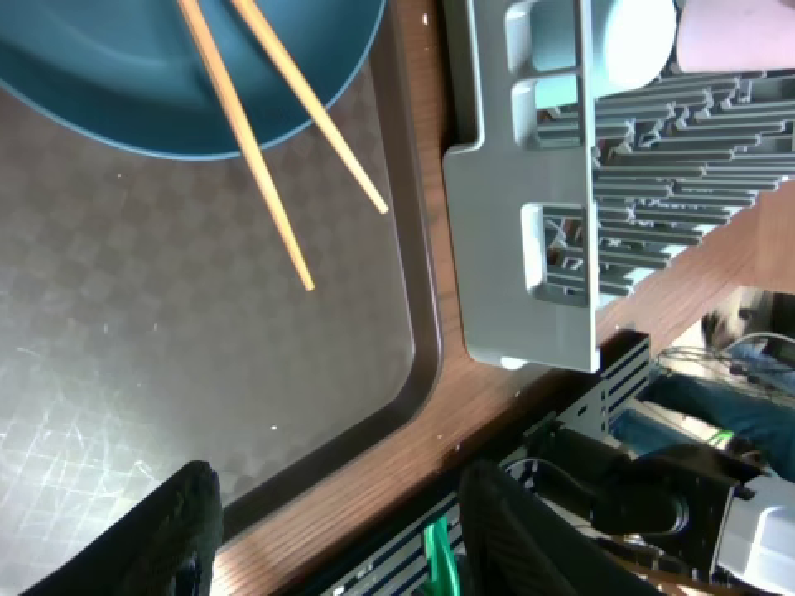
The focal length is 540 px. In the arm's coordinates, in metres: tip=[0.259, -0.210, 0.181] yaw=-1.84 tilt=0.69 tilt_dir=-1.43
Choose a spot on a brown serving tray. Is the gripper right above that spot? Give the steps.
Brown serving tray: pixel (72, 338)
Going straight down, the gripper lands at: (82, 303)
Error right in the picture ≈ -0.005 m
Error up in the picture ≈ -0.015 m
Picture right, in the arm's axes = (cos(yaw), sin(yaw)) = (cos(-1.84), sin(-1.84)) = (-0.266, -0.964)
Picture up, in the arm's axes = (-sin(yaw), cos(yaw)) = (0.964, -0.266)
Move = error right × picture right + error up × picture up = -0.005 × (-0.266, -0.964) + (-0.015) × (0.964, -0.266) = (-0.013, 0.009) m
Goal = tip + move = (0.259, -0.210) + (-0.013, 0.009) = (0.246, -0.201) m
Length of the move = √((-0.013)² + 0.009²) = 0.016 m
Lined up (within 0.02 m)? 0.016 < 0.02, so yes
